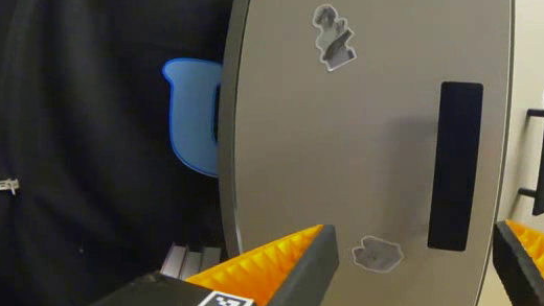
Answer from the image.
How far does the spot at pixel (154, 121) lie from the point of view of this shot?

It's about 83.9 centimeters away.

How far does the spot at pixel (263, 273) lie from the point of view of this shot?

It's about 12.4 centimeters away.

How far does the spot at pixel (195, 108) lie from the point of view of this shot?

It's about 84.9 centimeters away.

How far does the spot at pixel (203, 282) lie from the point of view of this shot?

It's about 11.5 centimeters away.

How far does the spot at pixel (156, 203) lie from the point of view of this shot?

It's about 89.1 centimeters away.

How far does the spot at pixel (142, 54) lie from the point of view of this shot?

It's about 78.5 centimeters away.

